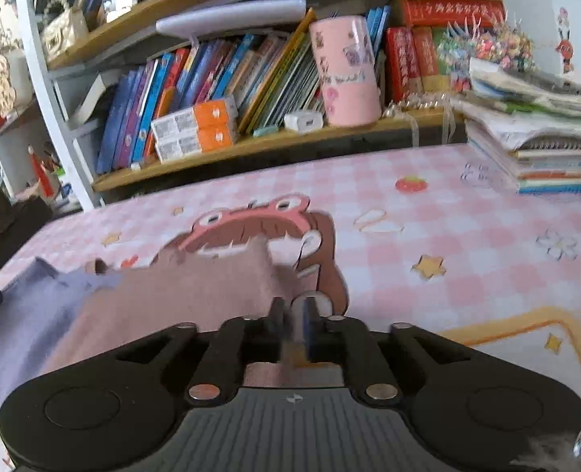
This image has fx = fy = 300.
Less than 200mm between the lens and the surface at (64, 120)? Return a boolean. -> False
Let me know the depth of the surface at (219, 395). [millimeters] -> About 55mm.
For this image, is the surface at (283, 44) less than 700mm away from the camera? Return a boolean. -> True
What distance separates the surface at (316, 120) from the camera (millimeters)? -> About 437mm.
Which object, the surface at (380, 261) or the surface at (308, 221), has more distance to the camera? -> The surface at (308, 221).
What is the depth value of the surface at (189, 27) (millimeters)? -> About 347mm.
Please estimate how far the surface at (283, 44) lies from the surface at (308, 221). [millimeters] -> About 328mm.
